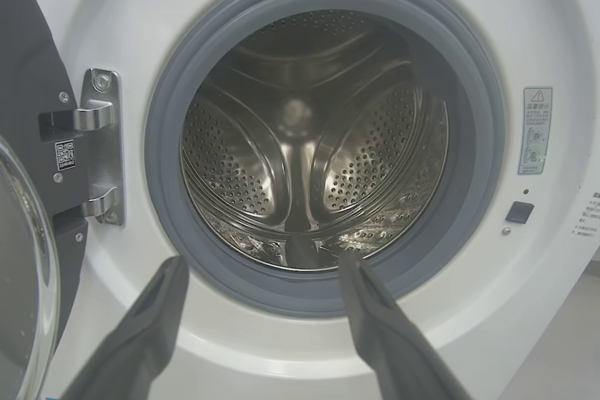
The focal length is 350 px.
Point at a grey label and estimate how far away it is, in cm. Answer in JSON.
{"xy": [538, 94], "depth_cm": 29.8}
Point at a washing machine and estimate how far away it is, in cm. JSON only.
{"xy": [405, 106], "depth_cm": 63.1}
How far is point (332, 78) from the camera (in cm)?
60.0
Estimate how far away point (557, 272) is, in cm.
36.3
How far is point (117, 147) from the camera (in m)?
0.302
